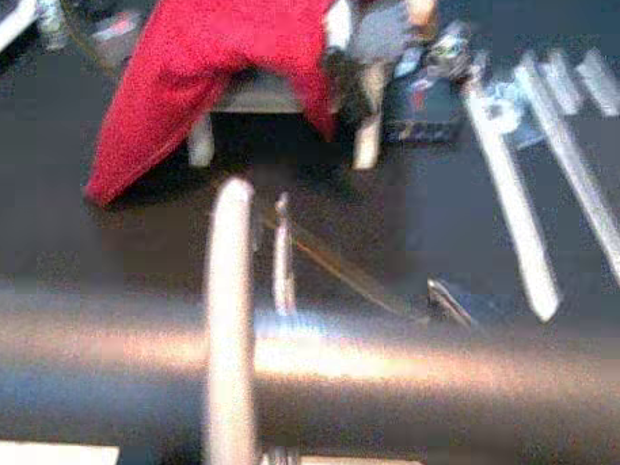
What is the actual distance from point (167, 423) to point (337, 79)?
974 millimetres

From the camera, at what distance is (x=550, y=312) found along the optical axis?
1151mm

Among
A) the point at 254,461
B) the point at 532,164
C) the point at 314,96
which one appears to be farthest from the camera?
the point at 532,164

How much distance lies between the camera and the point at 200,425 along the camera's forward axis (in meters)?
0.073

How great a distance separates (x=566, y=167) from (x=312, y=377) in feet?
5.195

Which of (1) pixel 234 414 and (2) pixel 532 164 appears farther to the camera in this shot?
(2) pixel 532 164

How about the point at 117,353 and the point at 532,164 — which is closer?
the point at 117,353

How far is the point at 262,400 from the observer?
73 mm

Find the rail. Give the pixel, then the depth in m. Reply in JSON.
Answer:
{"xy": [299, 358], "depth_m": 0.076}

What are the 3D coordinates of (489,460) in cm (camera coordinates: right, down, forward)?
(2.6, 3.3, 8.2)

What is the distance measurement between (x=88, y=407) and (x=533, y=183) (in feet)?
4.917

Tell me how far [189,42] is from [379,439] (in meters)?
1.117

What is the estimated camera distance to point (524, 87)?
1772mm

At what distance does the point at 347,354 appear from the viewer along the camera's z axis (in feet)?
0.257

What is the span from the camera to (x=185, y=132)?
3.931 feet

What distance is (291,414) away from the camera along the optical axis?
2.94 inches

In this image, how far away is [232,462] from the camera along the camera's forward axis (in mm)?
66

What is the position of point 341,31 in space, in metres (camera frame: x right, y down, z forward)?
(0.057, -0.376, 1.030)
